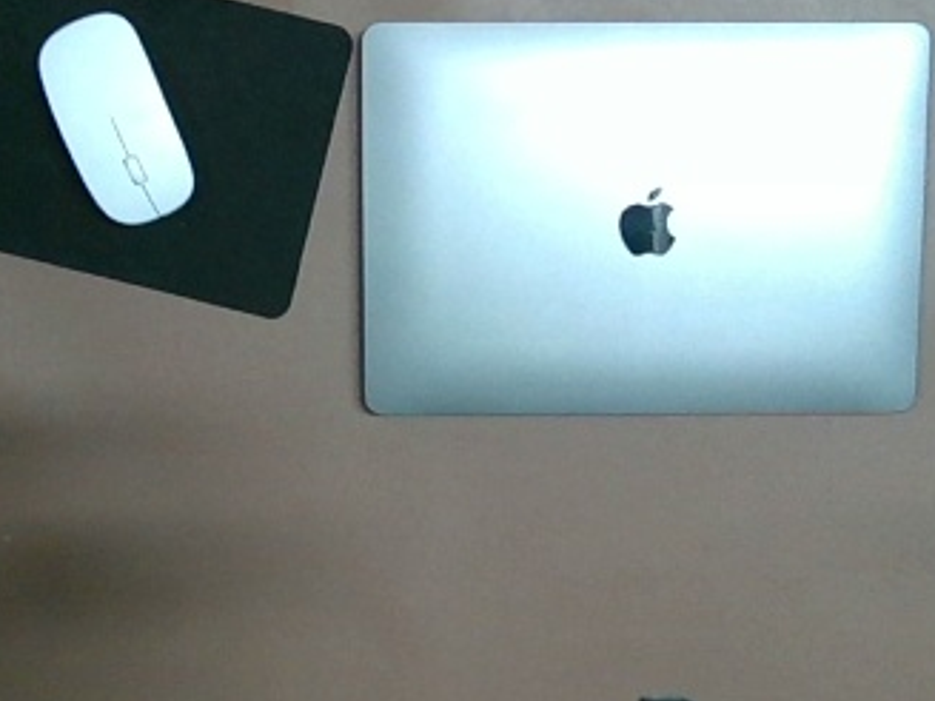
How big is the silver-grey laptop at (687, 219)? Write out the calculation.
Actual span ≈ 30.2 cm
Edge pixels: (363, 219), (922, 219)
Span in the image = 922 - 363 = 559 px
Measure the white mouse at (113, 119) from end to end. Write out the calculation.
Actual span ≈ 11.2 cm
Edge pixels: (73, 21), (154, 218)
Span in the image = √((154 - 73)² + (218 - 21)²) = 213 px
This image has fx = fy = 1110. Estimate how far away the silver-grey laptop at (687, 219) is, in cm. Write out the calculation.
Distance from the camera = focal length · actual span / span in the image = 1110 · 30.2 / 559 = 60.0 cm
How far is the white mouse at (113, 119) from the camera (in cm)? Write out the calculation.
Distance from the camera = focal length · actual span / span in the image = 1110 · 11.2 / 213 = 58.4 cm
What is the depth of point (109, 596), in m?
0.624
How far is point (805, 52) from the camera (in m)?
0.588
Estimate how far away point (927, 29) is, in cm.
58.8
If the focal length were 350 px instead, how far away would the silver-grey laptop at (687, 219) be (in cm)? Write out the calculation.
Distance from the camera = focal length · actual span / span in the image = 350 · 30.2 / 559 = 18.9 cm
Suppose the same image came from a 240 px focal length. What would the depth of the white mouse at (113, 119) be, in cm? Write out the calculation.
Distance from the camera = focal length · actual span / span in the image = 240 · 11.2 / 213 = 12.6 cm
